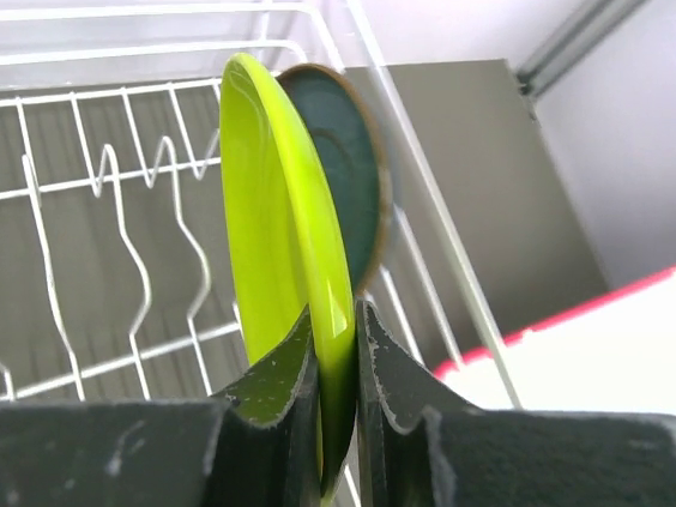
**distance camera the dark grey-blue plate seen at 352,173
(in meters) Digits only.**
0.232

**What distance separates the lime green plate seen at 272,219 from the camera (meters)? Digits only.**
0.207

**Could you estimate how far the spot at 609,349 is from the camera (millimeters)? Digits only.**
269

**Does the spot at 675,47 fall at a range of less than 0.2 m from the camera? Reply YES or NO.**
NO.

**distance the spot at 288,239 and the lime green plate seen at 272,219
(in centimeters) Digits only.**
1.5

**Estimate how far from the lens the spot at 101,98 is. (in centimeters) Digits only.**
31.9

